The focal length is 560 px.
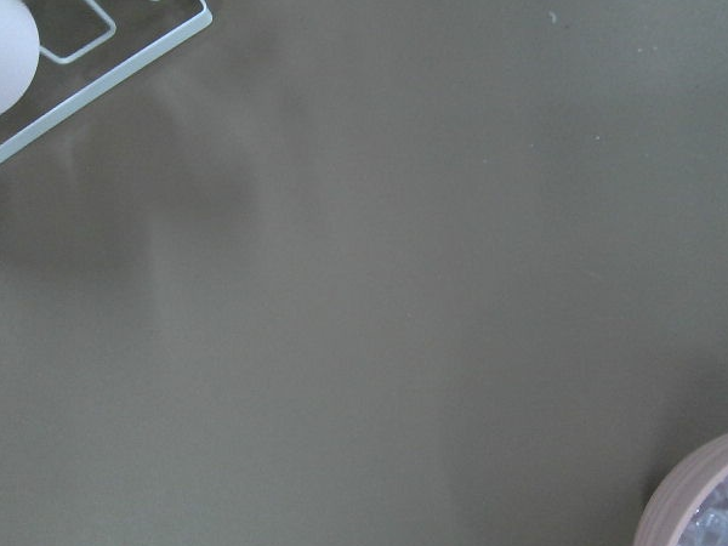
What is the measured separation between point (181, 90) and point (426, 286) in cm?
20.5

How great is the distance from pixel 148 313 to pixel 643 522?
313mm

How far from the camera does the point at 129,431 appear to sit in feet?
1.169

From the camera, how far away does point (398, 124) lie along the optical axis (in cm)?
36.5

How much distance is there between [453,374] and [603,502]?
0.398 feet

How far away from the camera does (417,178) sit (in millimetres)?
363

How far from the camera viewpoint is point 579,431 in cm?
35.0

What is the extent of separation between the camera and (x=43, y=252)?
0.365m

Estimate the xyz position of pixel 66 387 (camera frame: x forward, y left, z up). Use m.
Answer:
(0.359, 0.189, -0.073)

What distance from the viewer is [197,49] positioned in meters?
0.371

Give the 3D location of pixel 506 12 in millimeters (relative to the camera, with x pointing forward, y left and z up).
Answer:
(368, -93, 170)

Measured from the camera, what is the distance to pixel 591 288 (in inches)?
14.01

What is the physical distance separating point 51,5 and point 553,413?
421 mm

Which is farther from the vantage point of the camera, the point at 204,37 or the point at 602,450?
the point at 204,37

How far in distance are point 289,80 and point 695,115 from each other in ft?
0.864

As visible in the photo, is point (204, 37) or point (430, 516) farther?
point (204, 37)

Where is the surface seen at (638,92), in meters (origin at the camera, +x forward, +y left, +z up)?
(0.363, -0.177, 0.116)

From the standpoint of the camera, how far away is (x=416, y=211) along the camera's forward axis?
36.1 centimetres

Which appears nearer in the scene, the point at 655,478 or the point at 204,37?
the point at 655,478

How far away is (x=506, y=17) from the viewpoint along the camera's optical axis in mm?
368

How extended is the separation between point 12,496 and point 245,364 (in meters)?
0.169
